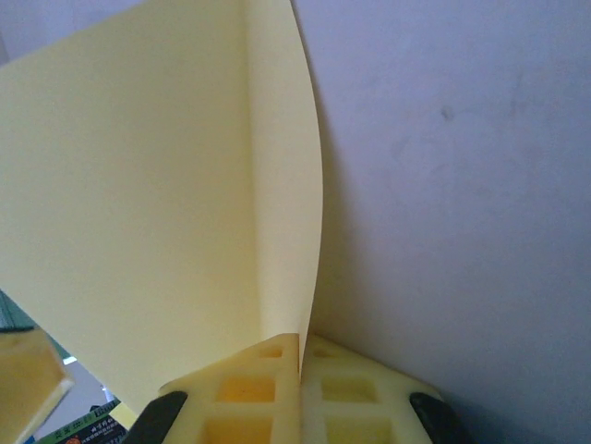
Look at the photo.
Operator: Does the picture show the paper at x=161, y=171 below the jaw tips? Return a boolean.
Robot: False
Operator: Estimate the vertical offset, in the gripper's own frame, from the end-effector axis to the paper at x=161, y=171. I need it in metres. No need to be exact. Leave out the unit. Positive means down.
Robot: -0.04
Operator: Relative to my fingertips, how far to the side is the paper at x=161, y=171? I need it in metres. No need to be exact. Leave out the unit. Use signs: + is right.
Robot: -0.04
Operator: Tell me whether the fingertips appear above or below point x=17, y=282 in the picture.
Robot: Below
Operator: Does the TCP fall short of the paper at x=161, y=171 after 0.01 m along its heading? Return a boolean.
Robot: True
